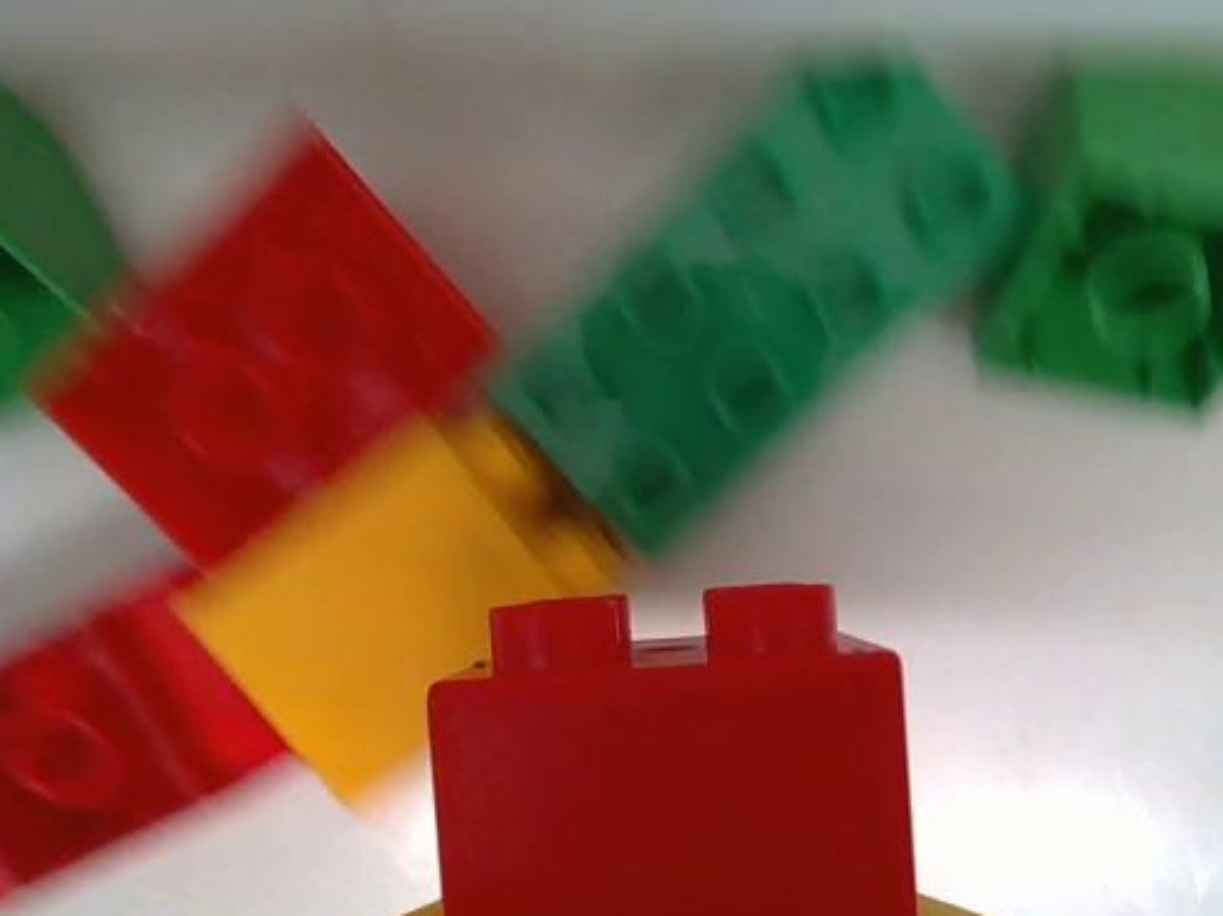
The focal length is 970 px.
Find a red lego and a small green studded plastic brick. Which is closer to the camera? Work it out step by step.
Red lego: pixel (676, 865), depth ≈ 6.7 cm
Small green studded plastic brick: pixel (858, 209), depth ≈ 11.4 cm
Comparison: 6.7 < 11.4
Closer to the camera: red lego
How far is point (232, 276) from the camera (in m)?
0.114
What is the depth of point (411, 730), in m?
0.116
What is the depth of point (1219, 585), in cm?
14.3
